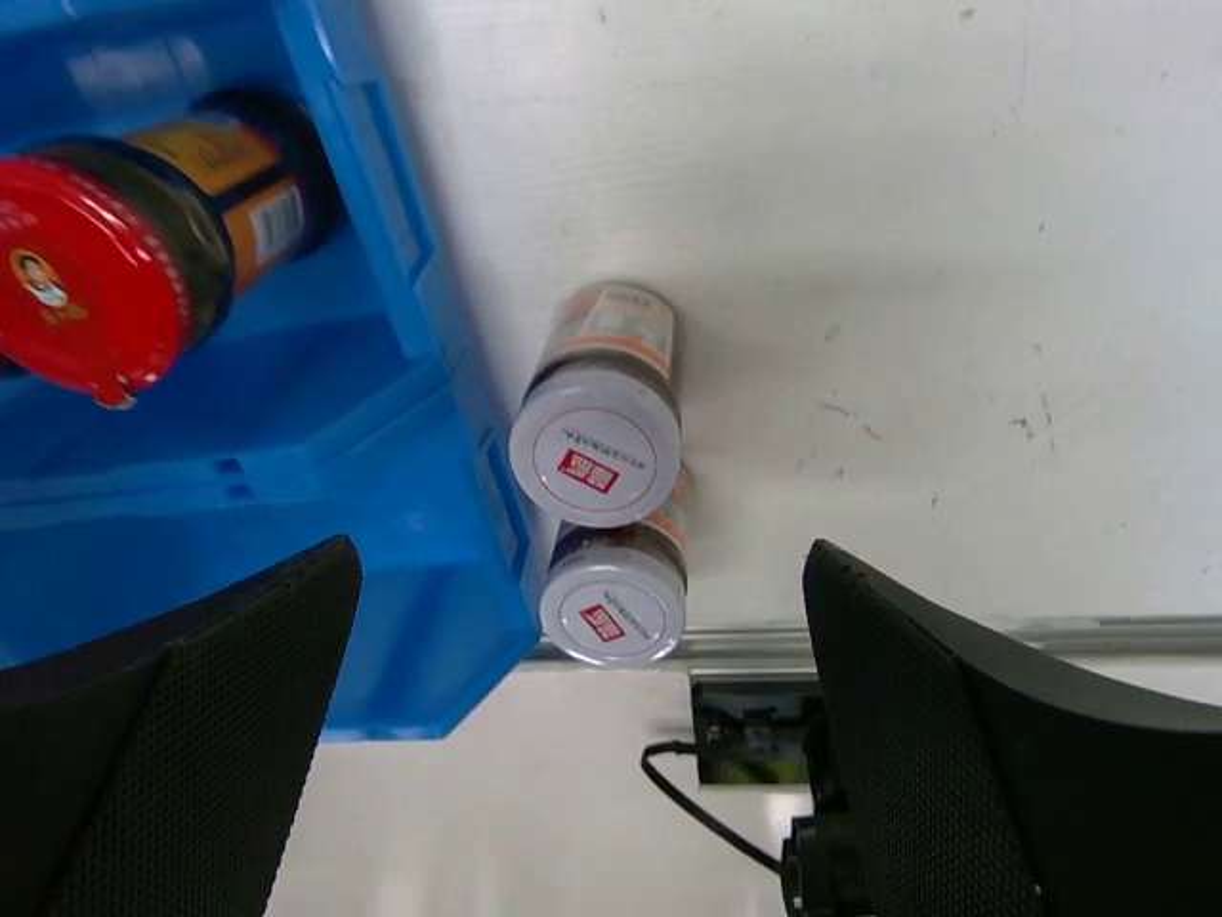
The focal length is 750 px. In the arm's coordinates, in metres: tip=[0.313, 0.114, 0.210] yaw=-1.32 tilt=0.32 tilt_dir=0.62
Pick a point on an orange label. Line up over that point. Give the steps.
Orange label: pixel (218, 153)
Where the gripper would land: (654, 244)
Offset right in the picture ≈ -0.135 m
Offset up in the picture ≈ 0.048 m
Picture right, in the arm's axes = (cos(yaw), sin(yaw)) = (cos(-1.32), sin(-1.32)) = (0.248, -0.969)
Picture up, in the arm's axes = (-sin(yaw), cos(yaw)) = (0.969, 0.248)
Move = offset right × picture right + offset up × picture up = -0.135 × (0.248, -0.969) + 0.048 × (0.969, 0.248) = (0.013, 0.143) m
Goal = tip + move = (0.313, 0.114) + (0.013, 0.143) = (0.326, 0.257) m
Distance to move = √(0.013² + 0.143²) = 0.144 m
Lined up before the move (within 0.02 m)? 0.144 ≥ 0.02, so no
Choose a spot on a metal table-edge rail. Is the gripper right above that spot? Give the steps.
Metal table-edge rail: pixel (778, 648)
Where the gripper would land: (654, 244)
Offset right in the picture ≈ 0.083 m
Offset up in the picture ≈ -0.240 m
Picture right, in the arm's axes = (cos(yaw), sin(yaw)) = (cos(-1.32), sin(-1.32)) = (0.248, -0.969)
Picture up, in the arm's axes = (-sin(yaw), cos(yaw)) = (0.969, 0.248)
Move = offset right × picture right + offset up × picture up = 0.083 × (0.248, -0.969) + (-0.240) × (0.969, 0.248) = (-0.212, -0.140) m
Goal = tip + move = (0.313, 0.114) + (-0.212, -0.140) = (0.101, -0.026) m
Distance to move = √((-0.212)² + (-0.140)²) = 0.254 m
Lined up (within 0.02 m)? 0.254 ≥ 0.02, so no
